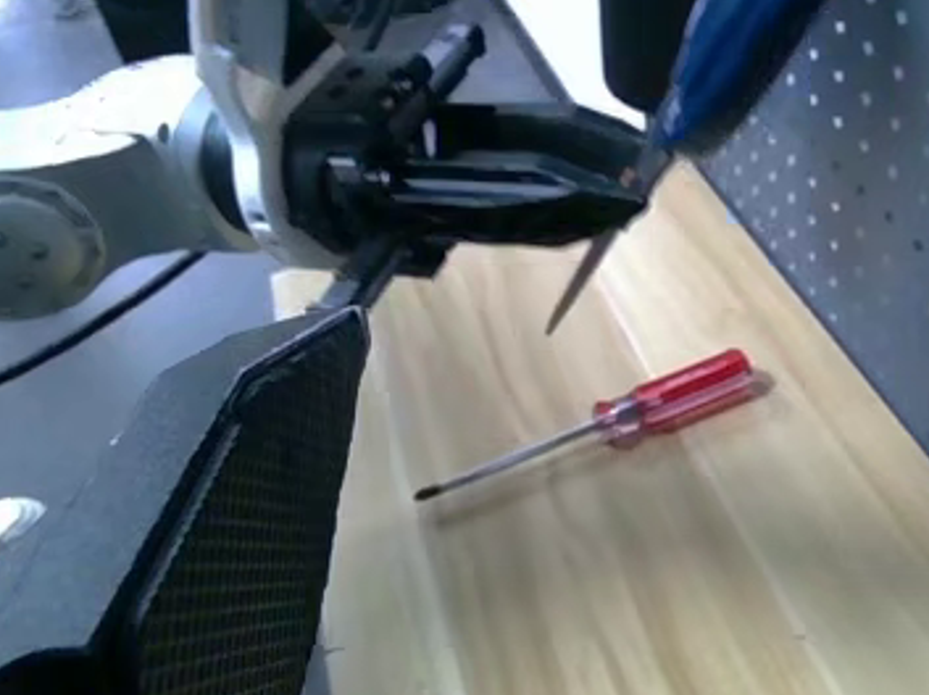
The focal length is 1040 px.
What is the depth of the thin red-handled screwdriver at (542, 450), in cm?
51.4
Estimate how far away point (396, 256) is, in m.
0.329
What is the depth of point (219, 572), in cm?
6.8
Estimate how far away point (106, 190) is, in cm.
33.9
